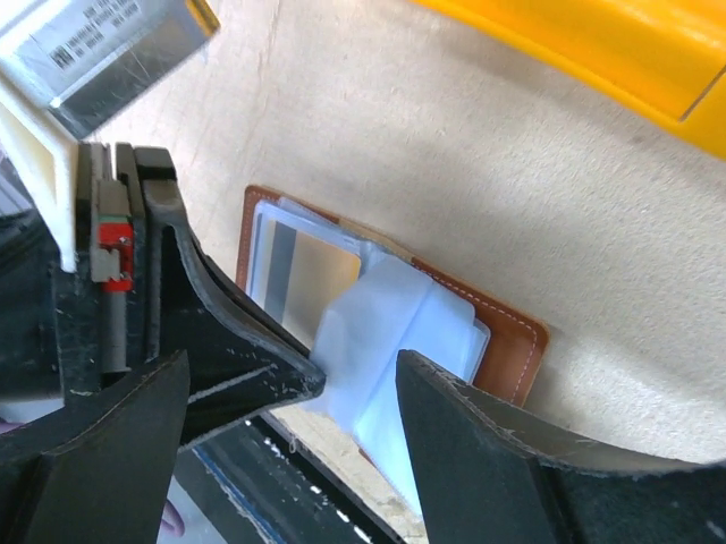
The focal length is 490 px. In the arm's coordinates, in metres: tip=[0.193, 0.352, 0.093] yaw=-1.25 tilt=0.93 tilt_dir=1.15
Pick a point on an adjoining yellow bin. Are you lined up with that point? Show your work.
Adjoining yellow bin: pixel (669, 53)
Spot straight below the gripper: (401, 319)
Error right in the image ≈ 0.077 m
Error up in the image ≈ 0.082 m
Image right, in the arm's axes = (cos(yaw), sin(yaw)) = (cos(-1.25), sin(-1.25)) = (0.315, -0.949)
Image up, in the arm's axes = (-sin(yaw), cos(yaw)) = (0.949, 0.315)
Move = error right · image right + error up · image up = 0.077 · (0.315, -0.949) + 0.082 · (0.949, 0.315) = (0.102, -0.047) m
New position = tip + move = (0.193, 0.352) + (0.102, -0.047) = (0.295, 0.305) m
Length of the move = √(0.102² + (-0.047)²) = 0.112 m
Lined up (within 0.02 m)? 0.112 ≥ 0.02, so no
